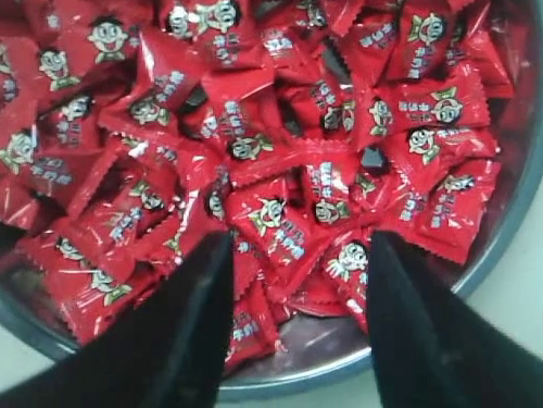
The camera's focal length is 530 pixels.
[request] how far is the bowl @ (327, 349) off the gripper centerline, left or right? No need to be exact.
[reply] About 1 cm right.
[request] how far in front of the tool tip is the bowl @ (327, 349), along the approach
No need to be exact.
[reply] Close to 7 cm.
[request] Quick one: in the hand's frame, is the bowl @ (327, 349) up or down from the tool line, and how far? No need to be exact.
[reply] Shift 9 cm down.
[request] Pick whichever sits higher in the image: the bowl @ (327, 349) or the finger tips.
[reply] In the image, the finger tips appear higher than the bowl @ (327, 349).
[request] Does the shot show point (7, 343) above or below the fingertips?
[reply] In the shot, point (7, 343) is below the fingertips.
